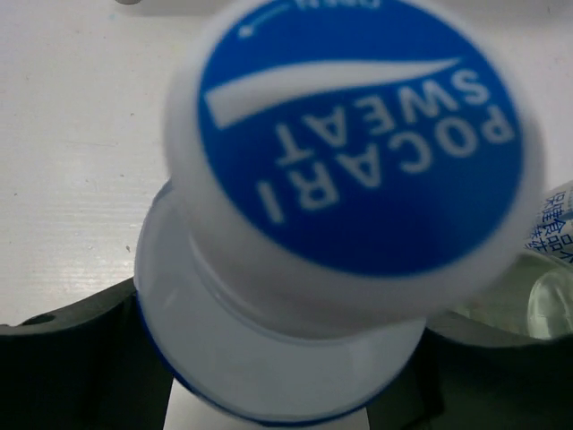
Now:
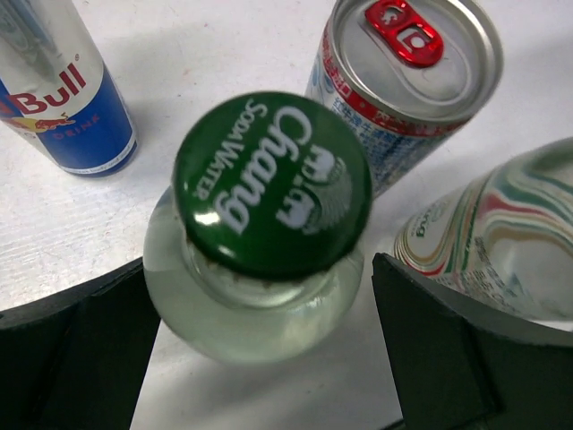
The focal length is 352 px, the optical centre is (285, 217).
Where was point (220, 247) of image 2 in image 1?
moved
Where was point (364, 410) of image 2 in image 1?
out of view
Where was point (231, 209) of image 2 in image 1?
moved
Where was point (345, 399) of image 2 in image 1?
out of view
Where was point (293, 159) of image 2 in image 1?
moved
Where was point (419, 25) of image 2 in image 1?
out of view
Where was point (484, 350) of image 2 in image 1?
on the gripper
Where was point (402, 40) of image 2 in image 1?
out of view
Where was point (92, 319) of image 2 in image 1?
on the gripper
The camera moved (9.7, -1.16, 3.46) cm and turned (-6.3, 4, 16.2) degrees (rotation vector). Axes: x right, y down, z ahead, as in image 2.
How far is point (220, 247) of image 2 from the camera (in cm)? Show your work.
Match in image 1: it moved, so can't triangulate
Depth by eye ≈ 6.4 cm
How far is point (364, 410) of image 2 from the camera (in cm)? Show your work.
Match in image 1: out of view, so can't triangulate
Depth by eye ≈ 19.6 cm
